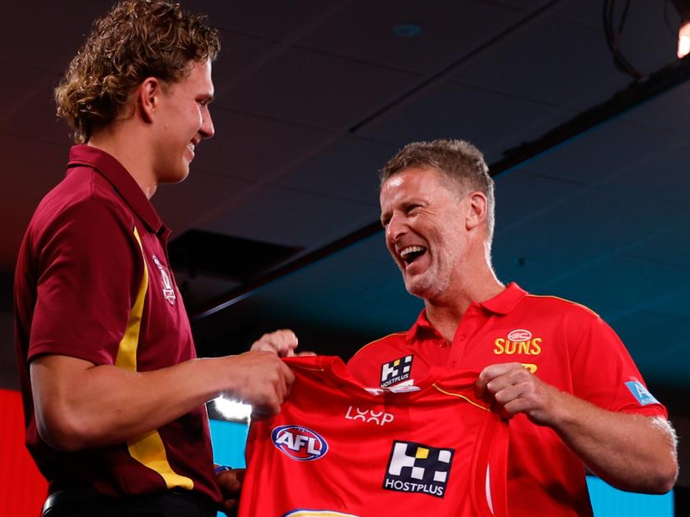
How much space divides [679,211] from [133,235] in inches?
221

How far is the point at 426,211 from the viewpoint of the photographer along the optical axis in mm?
2970

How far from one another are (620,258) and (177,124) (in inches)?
241

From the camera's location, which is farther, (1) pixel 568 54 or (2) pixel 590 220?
(2) pixel 590 220

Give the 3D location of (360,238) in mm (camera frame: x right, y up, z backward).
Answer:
(91, 117, -7253)

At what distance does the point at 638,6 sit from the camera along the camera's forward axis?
5021 mm

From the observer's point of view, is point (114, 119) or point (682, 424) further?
point (682, 424)

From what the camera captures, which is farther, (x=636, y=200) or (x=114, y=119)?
(x=636, y=200)

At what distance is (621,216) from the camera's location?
7.14m

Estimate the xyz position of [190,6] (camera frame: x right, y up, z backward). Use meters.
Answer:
(-0.64, 1.04, -5.13)

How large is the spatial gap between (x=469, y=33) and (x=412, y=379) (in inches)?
111

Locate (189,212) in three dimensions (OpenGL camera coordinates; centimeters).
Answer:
(-93, 28, -747)

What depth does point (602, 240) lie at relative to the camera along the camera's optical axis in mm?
7523

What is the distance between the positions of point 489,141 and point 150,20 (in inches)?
174

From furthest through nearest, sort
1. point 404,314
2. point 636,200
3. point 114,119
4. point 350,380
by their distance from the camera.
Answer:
point 404,314, point 636,200, point 350,380, point 114,119

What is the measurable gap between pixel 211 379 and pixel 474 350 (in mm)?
981

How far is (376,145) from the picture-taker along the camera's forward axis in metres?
6.39

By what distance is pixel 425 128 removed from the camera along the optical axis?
6.17m

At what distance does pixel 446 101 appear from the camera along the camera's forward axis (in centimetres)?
588

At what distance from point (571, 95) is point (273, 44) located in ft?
4.66

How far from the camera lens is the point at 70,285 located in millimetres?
1738

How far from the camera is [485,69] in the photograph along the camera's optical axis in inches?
220

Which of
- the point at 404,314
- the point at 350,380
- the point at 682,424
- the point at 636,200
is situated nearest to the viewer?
the point at 350,380
